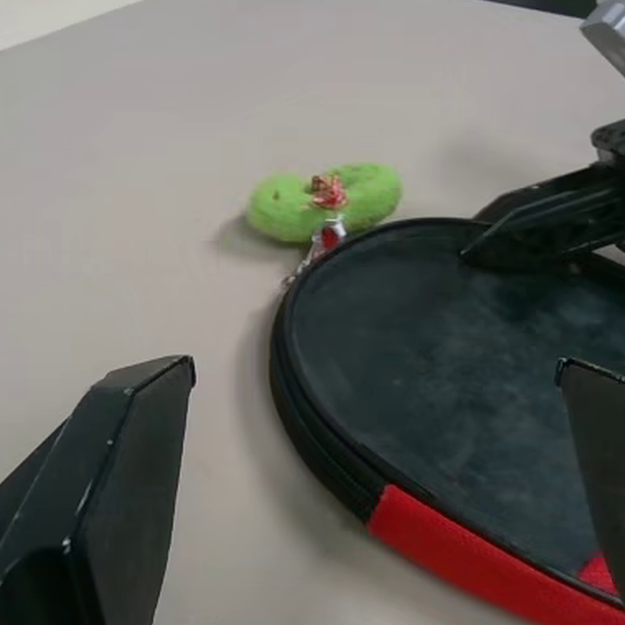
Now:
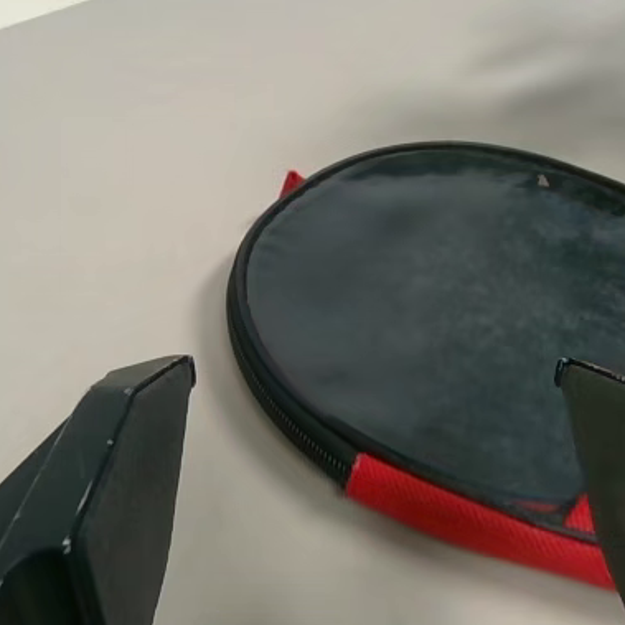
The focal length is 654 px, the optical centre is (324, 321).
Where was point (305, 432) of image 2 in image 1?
moved
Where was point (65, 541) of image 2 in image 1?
on the gripper
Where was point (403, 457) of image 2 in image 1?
moved
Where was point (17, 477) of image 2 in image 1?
on the gripper
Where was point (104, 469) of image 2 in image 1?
on the gripper
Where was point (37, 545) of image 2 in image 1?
on the gripper
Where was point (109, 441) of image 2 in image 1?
on the gripper
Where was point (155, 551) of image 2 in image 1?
on the gripper
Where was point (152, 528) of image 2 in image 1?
on the gripper
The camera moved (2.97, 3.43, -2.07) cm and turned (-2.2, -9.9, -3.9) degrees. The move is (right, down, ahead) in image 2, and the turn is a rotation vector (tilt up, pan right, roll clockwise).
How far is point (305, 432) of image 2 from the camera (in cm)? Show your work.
Same point in image 1: it moved, so can't triangulate
Estimated depth ≈ 17.9 cm
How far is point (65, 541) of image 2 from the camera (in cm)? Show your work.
Same point in image 1: it moves with the camera, so can't triangulate
Estimated depth ≈ 5.9 cm
